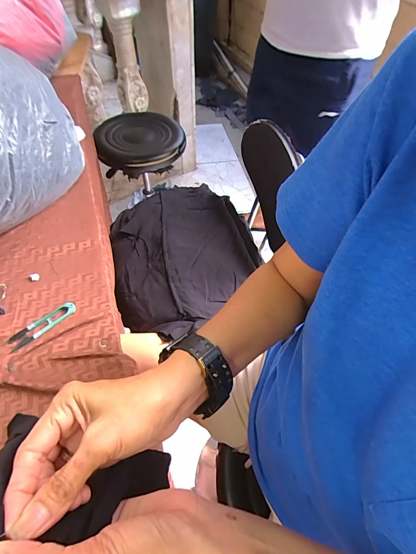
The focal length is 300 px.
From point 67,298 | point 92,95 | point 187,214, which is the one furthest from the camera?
point 92,95

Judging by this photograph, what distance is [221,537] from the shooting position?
18.9 centimetres

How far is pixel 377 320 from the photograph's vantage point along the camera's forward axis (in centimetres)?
23.2

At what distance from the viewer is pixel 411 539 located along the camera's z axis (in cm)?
19.8

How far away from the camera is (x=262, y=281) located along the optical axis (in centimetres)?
35.6

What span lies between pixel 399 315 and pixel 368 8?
78.5 cm

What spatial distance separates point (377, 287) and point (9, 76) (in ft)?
1.962

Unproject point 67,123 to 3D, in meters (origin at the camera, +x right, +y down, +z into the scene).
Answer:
(-0.294, -0.321, 0.635)

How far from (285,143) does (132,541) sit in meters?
0.671

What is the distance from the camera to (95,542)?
0.561 feet

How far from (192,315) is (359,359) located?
14.43 inches

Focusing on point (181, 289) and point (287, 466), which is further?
point (181, 289)

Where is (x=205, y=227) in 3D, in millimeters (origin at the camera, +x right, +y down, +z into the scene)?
(-7, -117, 721)

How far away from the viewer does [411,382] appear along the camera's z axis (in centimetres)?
19.8

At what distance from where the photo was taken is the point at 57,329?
0.442 m

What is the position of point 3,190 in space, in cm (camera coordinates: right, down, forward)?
(-31.3, -13.3, 46.6)

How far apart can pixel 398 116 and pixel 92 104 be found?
137.1 centimetres

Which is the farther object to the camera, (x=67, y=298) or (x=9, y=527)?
(x=67, y=298)

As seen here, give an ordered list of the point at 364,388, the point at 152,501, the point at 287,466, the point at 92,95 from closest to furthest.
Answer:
1. the point at 152,501
2. the point at 364,388
3. the point at 287,466
4. the point at 92,95

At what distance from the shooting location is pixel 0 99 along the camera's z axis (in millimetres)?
450

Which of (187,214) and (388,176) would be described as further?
(187,214)

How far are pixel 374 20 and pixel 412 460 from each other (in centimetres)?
87.9

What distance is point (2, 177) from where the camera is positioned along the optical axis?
0.456 meters
